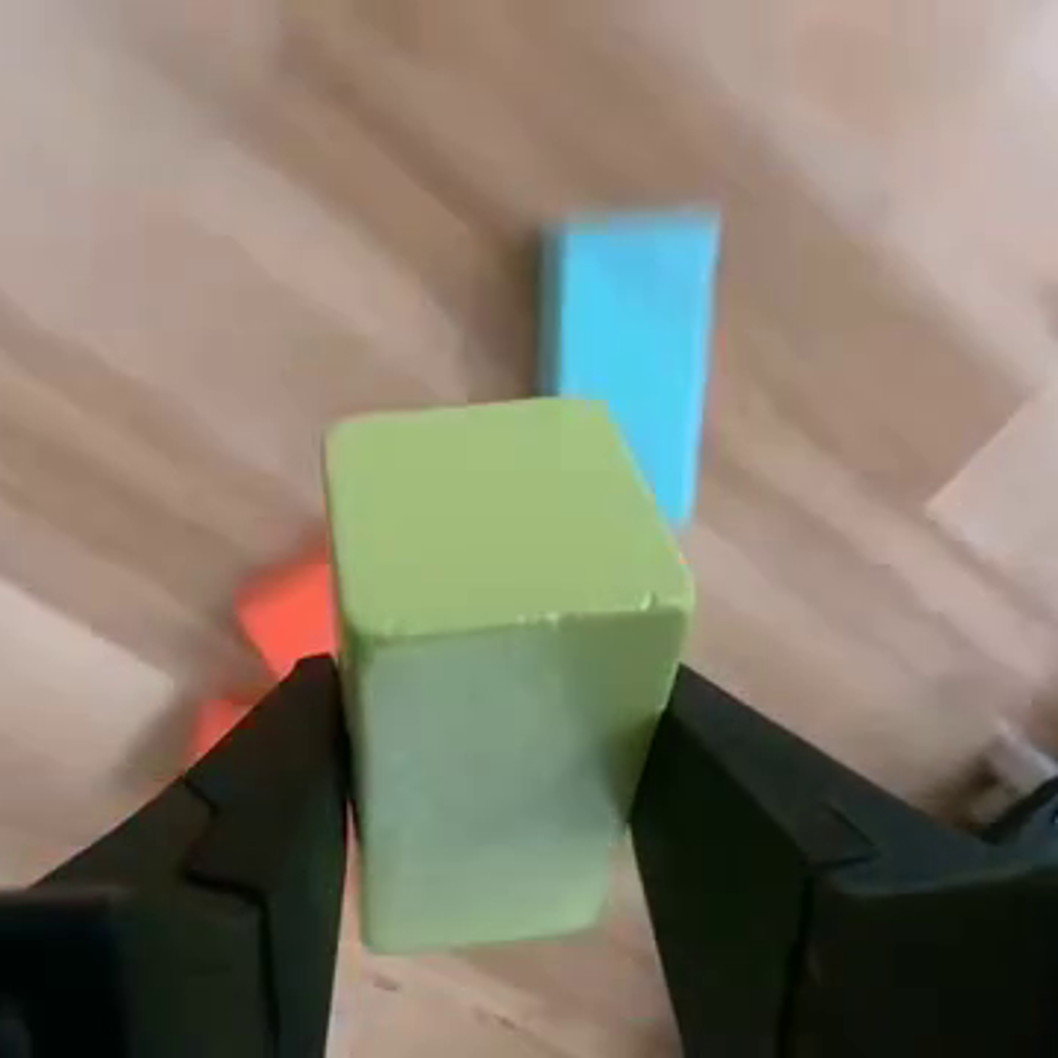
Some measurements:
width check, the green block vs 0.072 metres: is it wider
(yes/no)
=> no
